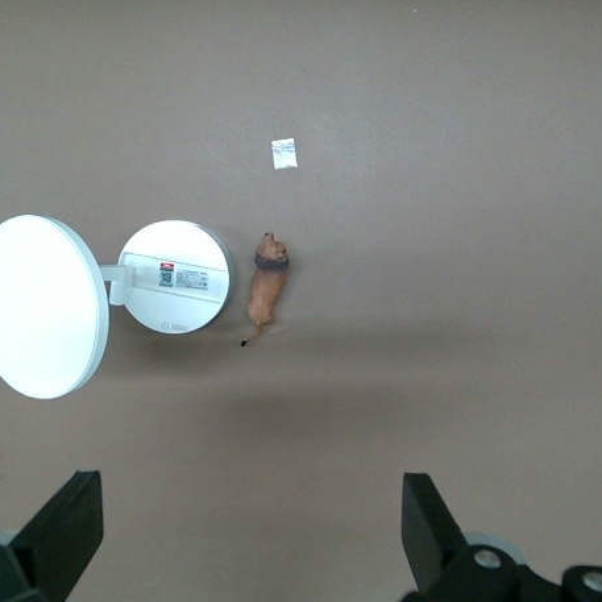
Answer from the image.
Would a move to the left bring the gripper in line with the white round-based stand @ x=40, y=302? yes
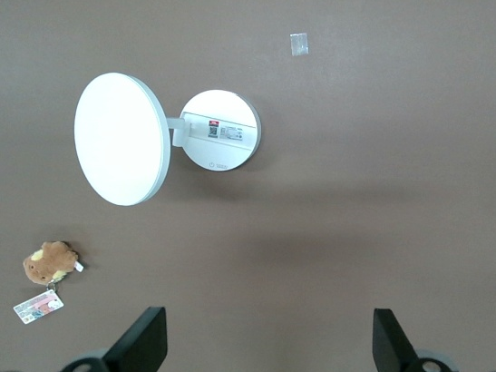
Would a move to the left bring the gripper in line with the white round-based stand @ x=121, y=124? yes
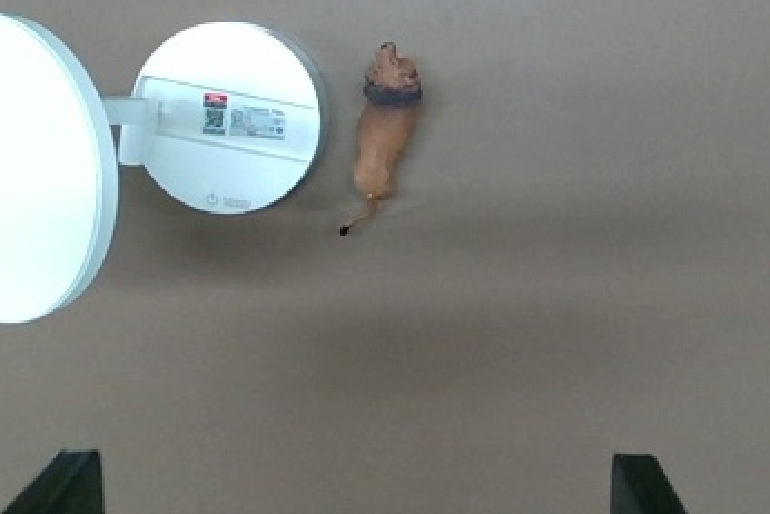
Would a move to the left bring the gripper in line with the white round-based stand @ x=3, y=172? yes
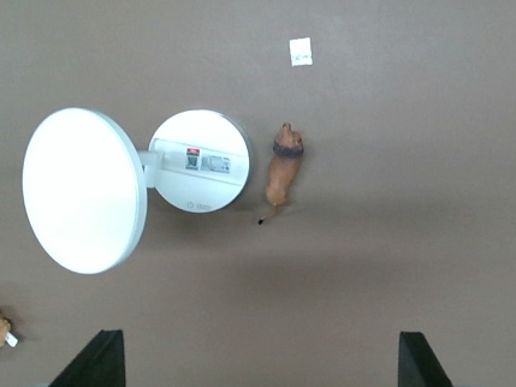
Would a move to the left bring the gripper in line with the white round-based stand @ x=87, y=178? yes
